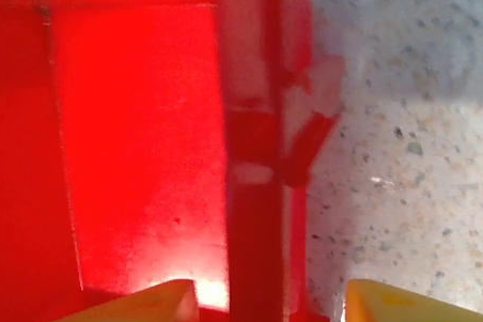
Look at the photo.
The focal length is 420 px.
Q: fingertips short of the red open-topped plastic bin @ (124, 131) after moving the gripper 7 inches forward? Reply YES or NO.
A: NO
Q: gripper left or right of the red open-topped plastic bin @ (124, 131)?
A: right
